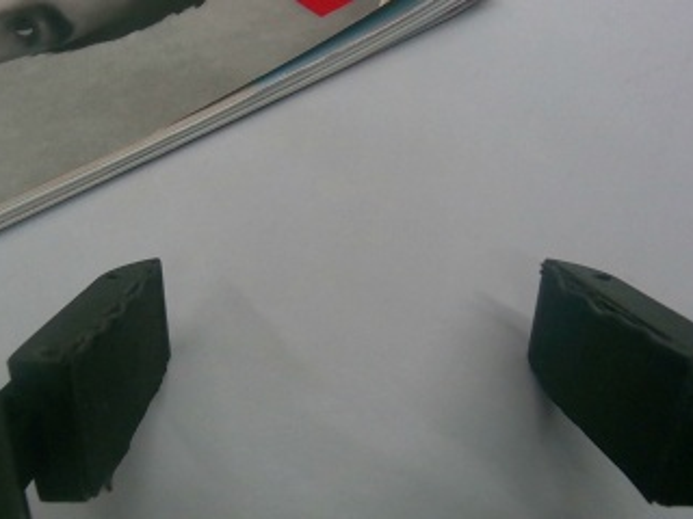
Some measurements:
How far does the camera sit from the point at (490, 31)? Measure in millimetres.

158 mm

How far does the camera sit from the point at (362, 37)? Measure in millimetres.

153 mm

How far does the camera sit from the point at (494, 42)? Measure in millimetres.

155 mm

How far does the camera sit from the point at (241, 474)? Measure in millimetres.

90 mm

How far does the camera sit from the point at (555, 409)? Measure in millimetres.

87 mm

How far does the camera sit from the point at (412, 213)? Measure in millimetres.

121 mm

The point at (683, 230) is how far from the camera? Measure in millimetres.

123 mm

